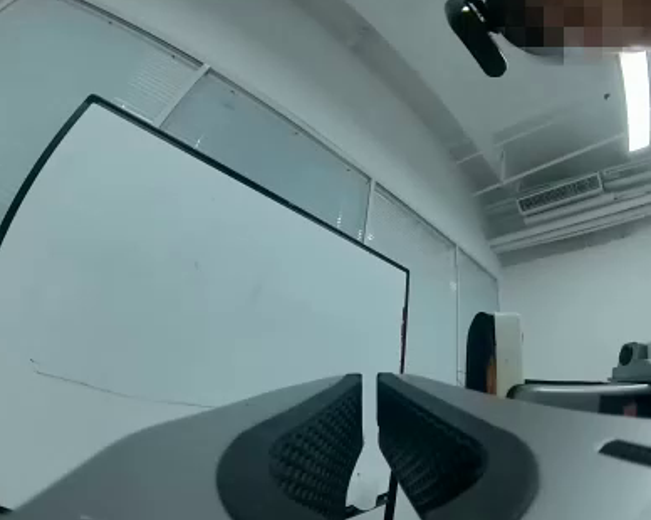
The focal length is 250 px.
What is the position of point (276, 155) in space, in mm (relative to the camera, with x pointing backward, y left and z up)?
(-1134, 238, 484)

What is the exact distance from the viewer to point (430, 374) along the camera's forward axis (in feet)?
4.933

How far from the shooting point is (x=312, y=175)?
124.3 centimetres

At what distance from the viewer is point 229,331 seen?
559 mm

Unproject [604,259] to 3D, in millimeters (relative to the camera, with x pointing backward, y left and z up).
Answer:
(-1719, -2936, -1)

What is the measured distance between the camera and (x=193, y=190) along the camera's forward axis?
1.857 ft

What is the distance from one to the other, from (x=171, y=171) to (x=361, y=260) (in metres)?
0.614

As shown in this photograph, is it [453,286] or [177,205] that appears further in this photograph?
[453,286]

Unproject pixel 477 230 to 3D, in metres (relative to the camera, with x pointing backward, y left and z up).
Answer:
(-2.413, -1.632, 0.322)

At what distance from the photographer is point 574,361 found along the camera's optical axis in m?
1.694

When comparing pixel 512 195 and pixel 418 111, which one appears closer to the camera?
pixel 418 111

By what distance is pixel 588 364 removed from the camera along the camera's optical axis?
62.32 inches

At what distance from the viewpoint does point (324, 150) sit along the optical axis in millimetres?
1318

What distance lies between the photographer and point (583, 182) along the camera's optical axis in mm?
1688

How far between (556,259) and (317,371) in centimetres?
302.8

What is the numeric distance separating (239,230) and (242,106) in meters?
0.792

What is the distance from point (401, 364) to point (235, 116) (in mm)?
1255

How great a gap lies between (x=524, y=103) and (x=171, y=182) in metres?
2.577

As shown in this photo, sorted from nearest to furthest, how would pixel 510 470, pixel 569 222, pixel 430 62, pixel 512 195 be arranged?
pixel 510 470, pixel 430 62, pixel 569 222, pixel 512 195

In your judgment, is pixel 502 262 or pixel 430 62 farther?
pixel 502 262

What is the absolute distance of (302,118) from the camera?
4.027 ft

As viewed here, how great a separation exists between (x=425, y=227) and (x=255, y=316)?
5.084ft

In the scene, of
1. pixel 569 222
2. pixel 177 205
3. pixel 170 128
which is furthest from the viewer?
pixel 569 222
